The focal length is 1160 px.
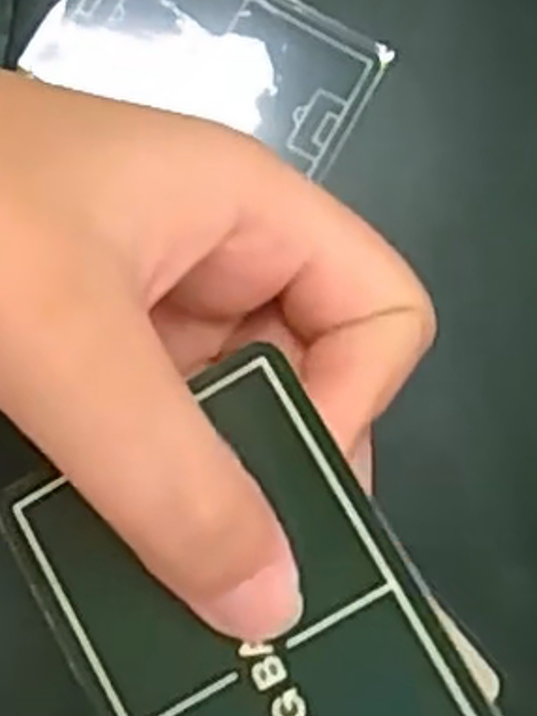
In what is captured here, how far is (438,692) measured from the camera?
184 millimetres

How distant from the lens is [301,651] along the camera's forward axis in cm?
18.6

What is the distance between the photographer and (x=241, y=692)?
0.187 meters

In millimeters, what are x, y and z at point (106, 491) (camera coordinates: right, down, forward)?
(-23, 18, 164)

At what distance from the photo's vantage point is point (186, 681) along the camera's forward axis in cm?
18.8

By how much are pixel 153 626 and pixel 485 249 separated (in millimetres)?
176

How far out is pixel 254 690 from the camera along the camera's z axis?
0.187 m

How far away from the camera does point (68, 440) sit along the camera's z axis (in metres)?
0.165

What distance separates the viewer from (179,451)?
164mm

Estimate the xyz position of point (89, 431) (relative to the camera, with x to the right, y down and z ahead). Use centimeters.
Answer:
(-2.5, 1.0, 16.4)

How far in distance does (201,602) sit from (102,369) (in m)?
0.039

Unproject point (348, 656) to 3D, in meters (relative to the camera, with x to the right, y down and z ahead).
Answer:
(0.012, 0.045, 0.185)

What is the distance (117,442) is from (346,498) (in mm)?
41

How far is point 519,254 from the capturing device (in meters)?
0.328

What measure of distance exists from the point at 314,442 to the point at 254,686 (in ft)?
0.125

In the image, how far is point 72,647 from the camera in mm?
190

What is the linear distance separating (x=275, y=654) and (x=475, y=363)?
15.8 centimetres

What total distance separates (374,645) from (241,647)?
0.067ft
